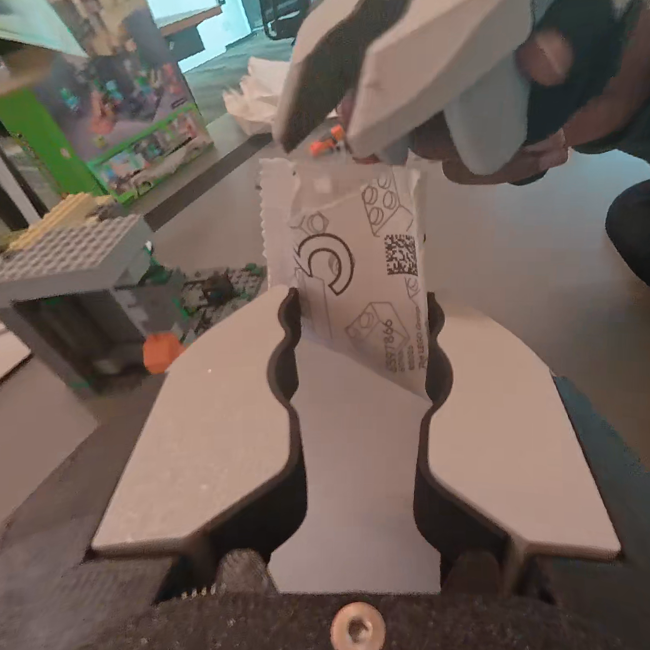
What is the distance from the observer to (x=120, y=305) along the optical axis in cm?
26.4

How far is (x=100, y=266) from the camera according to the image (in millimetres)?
228

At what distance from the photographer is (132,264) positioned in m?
0.25

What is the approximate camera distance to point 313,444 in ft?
0.76

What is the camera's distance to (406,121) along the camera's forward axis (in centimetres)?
10.4

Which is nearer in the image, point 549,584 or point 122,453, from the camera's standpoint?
point 549,584

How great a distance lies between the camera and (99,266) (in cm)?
22.7

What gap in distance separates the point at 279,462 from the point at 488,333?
0.190 ft

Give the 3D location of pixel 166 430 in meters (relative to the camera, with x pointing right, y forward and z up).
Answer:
(-0.027, 0.081, -0.018)

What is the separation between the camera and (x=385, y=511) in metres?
0.19

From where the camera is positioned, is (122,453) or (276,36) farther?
(276,36)

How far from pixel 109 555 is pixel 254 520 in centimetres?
1.9

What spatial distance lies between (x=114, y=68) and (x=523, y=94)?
547 millimetres

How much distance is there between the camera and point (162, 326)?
272mm

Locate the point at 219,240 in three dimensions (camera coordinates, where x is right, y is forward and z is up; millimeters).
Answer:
(-97, 433, 80)

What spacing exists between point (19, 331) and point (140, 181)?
349 millimetres

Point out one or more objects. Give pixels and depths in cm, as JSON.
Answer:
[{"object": "white paper bag", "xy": [353, 253], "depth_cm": 11.5}]
